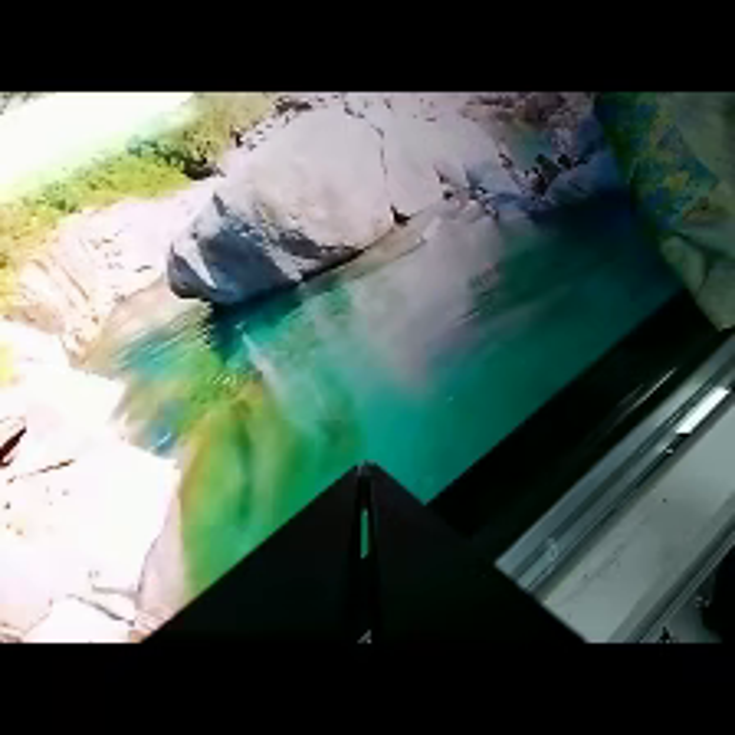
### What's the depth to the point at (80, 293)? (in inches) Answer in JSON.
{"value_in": 17.9}

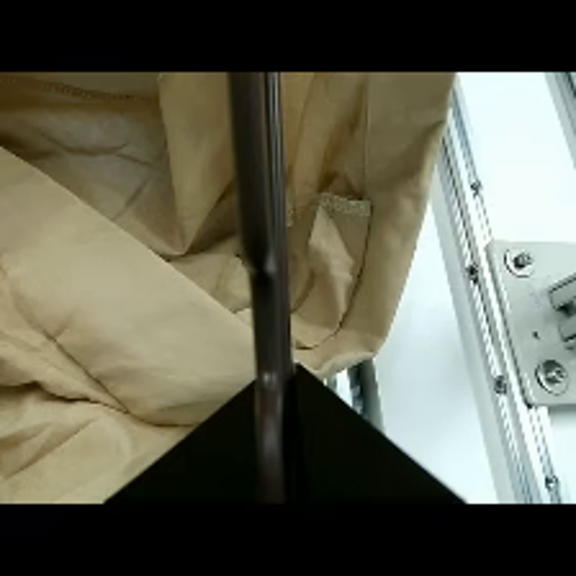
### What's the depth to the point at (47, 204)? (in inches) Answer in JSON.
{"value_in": 9.8}

